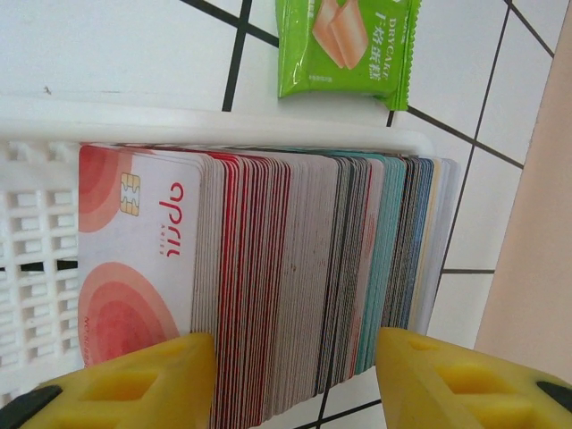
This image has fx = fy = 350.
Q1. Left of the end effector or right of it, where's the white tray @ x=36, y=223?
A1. left

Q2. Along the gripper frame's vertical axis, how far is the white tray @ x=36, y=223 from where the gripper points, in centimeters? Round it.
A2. 2cm up

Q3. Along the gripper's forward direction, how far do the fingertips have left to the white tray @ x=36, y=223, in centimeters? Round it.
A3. 3cm

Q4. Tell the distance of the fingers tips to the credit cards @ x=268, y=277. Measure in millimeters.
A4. 20mm

